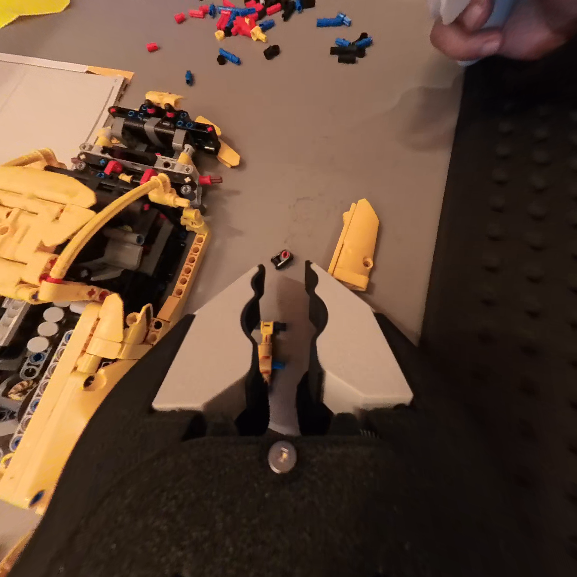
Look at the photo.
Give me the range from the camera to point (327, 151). 19.8 centimeters
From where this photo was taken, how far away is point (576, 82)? 17.9 centimeters
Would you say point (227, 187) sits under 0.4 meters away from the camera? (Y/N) Y
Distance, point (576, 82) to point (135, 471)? 33.5 centimeters
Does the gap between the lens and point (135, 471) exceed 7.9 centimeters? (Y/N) N
